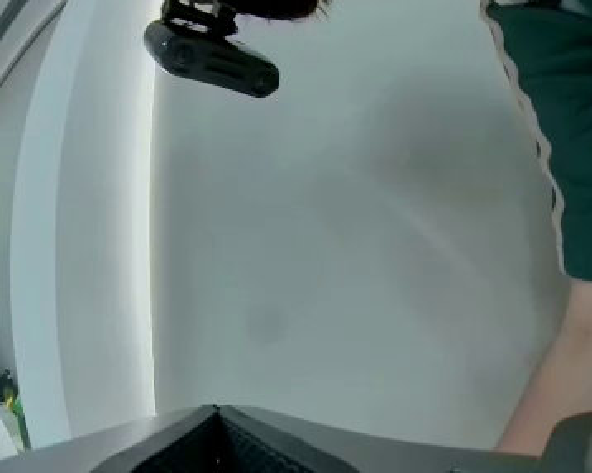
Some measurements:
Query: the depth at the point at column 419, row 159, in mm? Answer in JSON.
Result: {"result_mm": 317}
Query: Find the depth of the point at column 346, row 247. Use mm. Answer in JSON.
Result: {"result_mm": 320}
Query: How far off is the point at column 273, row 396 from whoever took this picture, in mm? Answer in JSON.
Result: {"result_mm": 304}
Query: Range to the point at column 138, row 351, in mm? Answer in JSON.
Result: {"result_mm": 329}
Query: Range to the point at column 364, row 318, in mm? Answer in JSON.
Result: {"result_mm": 305}
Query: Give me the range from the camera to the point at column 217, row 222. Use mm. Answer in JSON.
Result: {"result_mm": 363}
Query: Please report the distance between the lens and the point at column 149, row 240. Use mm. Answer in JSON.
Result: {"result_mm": 389}
